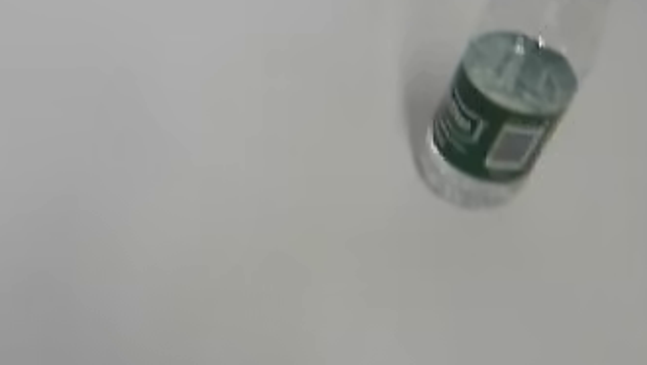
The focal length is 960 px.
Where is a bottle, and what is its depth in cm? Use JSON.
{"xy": [520, 71], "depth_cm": 43.9}
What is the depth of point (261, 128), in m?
0.519
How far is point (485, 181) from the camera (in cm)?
48.6
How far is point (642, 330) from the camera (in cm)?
48.1
